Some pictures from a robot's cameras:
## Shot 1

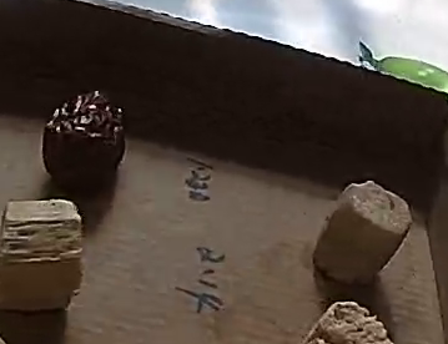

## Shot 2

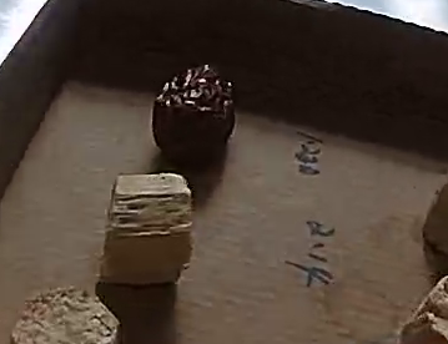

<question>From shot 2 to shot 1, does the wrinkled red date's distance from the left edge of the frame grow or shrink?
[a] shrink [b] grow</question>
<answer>[a] shrink</answer>
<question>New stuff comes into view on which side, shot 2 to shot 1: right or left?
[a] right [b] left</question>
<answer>[a] right</answer>
